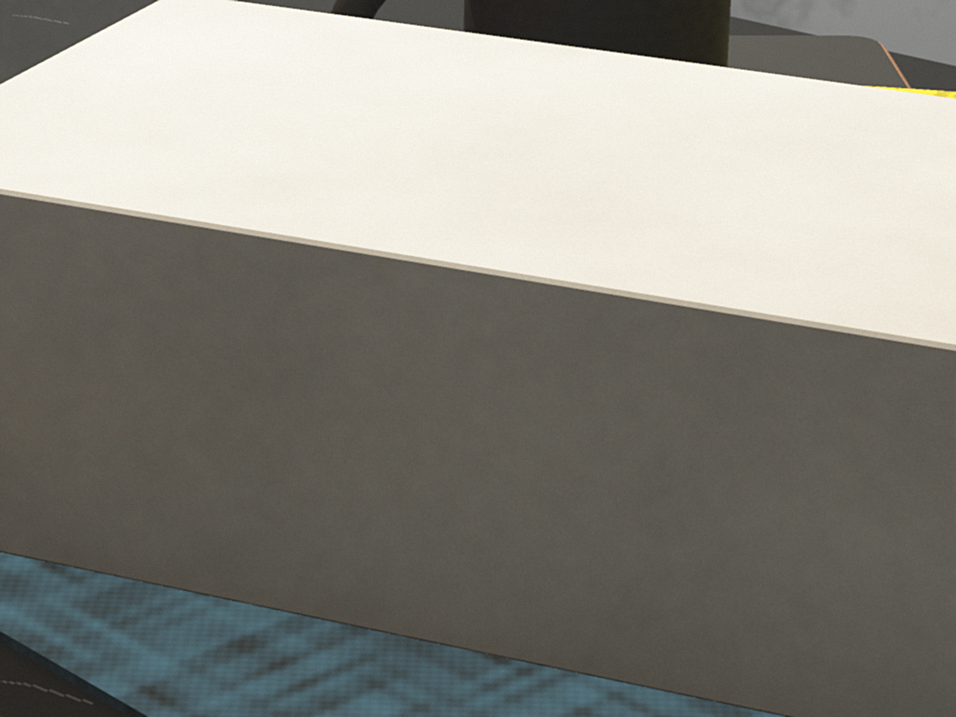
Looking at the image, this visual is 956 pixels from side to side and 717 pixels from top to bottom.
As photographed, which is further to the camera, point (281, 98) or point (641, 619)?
point (281, 98)

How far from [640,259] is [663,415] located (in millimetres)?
30

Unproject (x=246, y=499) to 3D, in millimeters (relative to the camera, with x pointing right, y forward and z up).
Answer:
(-44, 592, -27)

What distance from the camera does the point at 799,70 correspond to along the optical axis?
2.979 feet

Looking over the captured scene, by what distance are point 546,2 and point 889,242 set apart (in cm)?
17.8

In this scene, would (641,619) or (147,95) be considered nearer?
(641,619)

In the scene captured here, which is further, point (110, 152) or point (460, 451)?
point (110, 152)

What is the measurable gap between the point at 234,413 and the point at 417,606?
0.050 metres

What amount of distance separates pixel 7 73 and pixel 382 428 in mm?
384

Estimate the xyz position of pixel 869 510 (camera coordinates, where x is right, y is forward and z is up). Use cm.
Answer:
(6.9, 54.2, -2.7)

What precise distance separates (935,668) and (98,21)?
0.501m

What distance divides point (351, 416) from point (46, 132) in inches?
3.78

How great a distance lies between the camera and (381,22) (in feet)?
2.292

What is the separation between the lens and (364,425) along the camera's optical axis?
1.891ft

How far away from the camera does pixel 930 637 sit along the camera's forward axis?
54.7cm

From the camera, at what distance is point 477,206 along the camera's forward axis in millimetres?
586

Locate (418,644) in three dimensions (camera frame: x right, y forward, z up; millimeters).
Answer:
(-11, 588, -54)

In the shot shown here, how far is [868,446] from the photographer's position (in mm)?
538

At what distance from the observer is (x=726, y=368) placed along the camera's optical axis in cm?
54.3

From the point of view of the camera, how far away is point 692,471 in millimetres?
553

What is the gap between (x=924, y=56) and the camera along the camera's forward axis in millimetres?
1194
